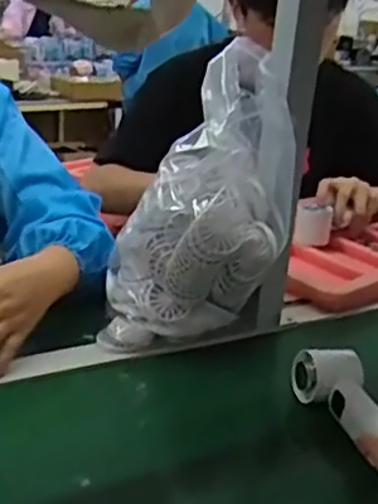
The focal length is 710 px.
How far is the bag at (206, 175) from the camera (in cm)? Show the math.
Opposite edges: (267, 52), (110, 350)
True span ≈ 37.6 cm
Span in the image = √((267 − 110)² + (350 − 52)²) = 337 px
Depth = focal length × true span ÷ span in the image = 710 × 37.6 ÷ 337 = 79.2 cm
